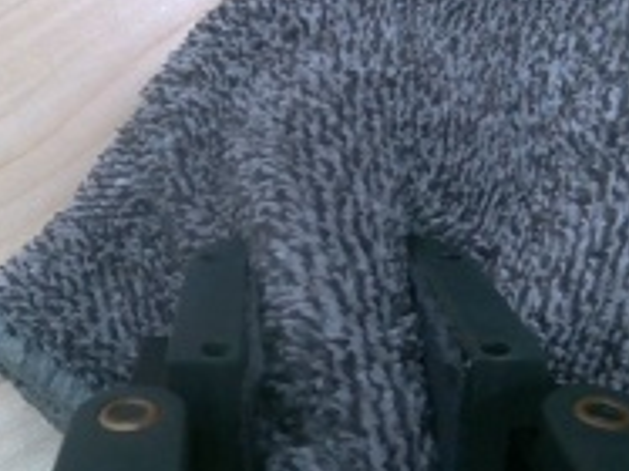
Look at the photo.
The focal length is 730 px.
(1) depth of the surface at [479, 365]
(in cm) Leave out the unit.
Solution: 7.1
(2) what depth is the surface at [506, 365] at
(in cm) Leave out the unit.
Solution: 7.1
(3) Identify the one closer to the camera: the fuzzy grey microfibre cloth at [486, 169] or the surface at [496, 432].
Solution: surface at [496, 432]
